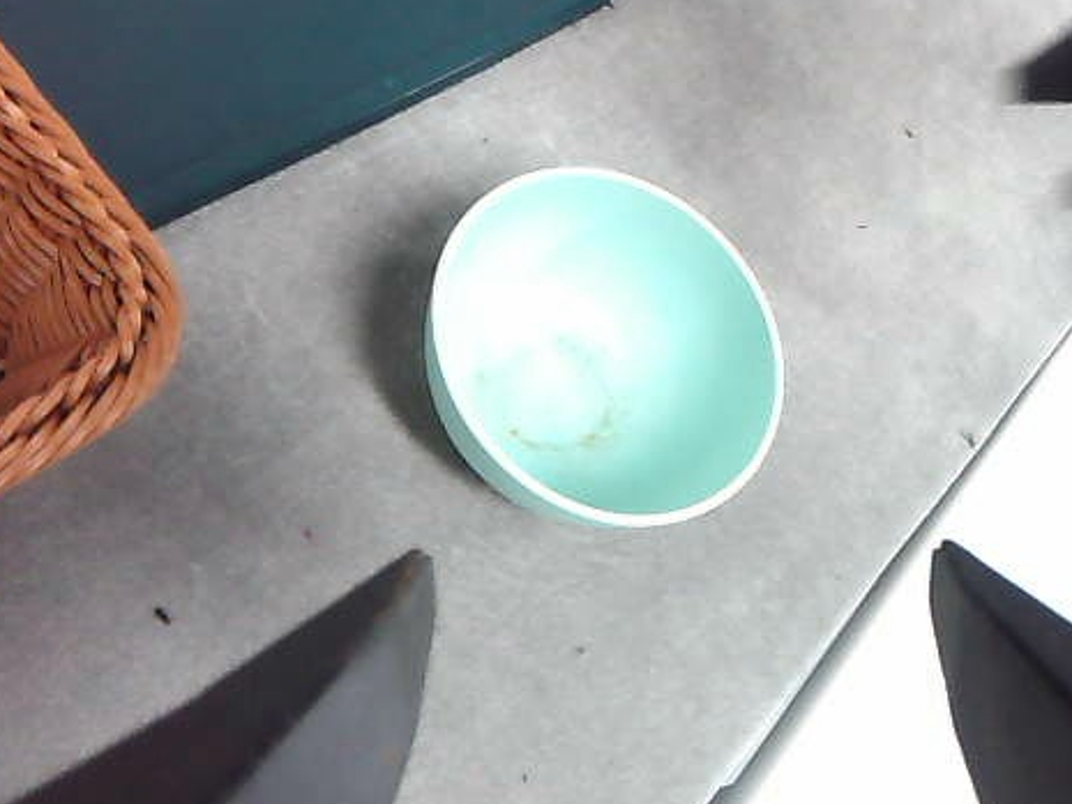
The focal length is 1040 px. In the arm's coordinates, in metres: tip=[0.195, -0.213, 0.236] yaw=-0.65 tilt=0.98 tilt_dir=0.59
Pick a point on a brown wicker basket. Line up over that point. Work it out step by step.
Brown wicker basket: at (56, 300)
Going straight down, the gripper lands at: (355, 795)
Gap right in the image ≈ -0.100 m
Gap up in the image ≈ 0.104 m
Image right, in the arm's axes = (cos(yaw), sin(yaw)) = (cos(-0.65), sin(-0.65)) = (0.796, -0.605)
Image up, in the arm's axes = (-sin(yaw), cos(yaw)) = (0.605, 0.796)
Move = gap right * image right + gap up * image up = -0.100 * (0.796, -0.605) + 0.104 * (0.605, 0.796) = (-0.017, 0.143) m
Goal = tip + move = (0.195, -0.213) + (-0.017, 0.143) = (0.178, -0.070) m
Distance to move = sqrt((-0.017)^2 + 0.143^2) = 0.144 m
Lined up already (within 0.02 m)? 0.144 >= 0.02, so no
